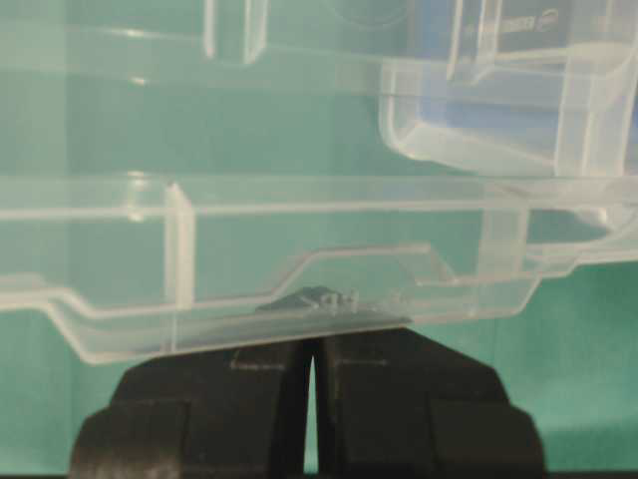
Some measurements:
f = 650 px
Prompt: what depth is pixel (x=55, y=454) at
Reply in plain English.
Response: Pixel (x=55, y=454) appears at a camera distance of 36.0cm.

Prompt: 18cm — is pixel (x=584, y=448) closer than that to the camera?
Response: Nope.

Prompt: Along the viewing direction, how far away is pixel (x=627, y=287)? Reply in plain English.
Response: From the look of it, pixel (x=627, y=287) is 40.4cm from the camera.

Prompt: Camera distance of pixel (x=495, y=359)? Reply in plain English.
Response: Pixel (x=495, y=359) lies at roughly 39.2cm from the camera.

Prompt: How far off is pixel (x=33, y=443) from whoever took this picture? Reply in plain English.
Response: The depth of pixel (x=33, y=443) is 35.7cm.

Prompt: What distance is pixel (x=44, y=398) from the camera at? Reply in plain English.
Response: The range from the camera to pixel (x=44, y=398) is 35.2cm.

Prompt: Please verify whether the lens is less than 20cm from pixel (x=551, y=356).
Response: Nope.

